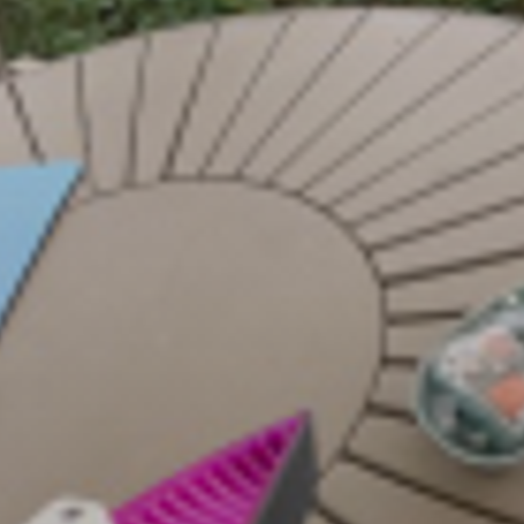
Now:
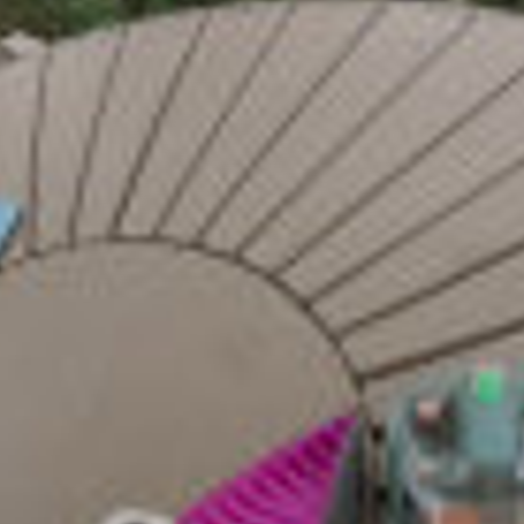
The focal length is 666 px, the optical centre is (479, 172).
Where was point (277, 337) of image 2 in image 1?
[310, 229]
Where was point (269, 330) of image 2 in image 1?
[303, 225]
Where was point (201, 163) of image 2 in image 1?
[234, 124]
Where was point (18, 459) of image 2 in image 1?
[100, 330]
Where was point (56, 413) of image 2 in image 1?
[132, 295]
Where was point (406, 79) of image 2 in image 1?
[394, 61]
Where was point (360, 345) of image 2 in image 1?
[374, 229]
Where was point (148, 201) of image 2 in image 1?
[193, 150]
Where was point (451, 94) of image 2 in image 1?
[432, 70]
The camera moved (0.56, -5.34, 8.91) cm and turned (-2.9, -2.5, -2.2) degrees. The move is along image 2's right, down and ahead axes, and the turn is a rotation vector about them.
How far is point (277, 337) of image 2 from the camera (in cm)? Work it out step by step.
In image 1: (310, 229)
Lens distortion: too large to triangulate
Estimated depth ≈ 23.7 cm
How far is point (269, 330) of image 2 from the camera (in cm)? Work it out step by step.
In image 1: (303, 225)
Lens distortion: too large to triangulate
Estimated depth ≈ 24.0 cm
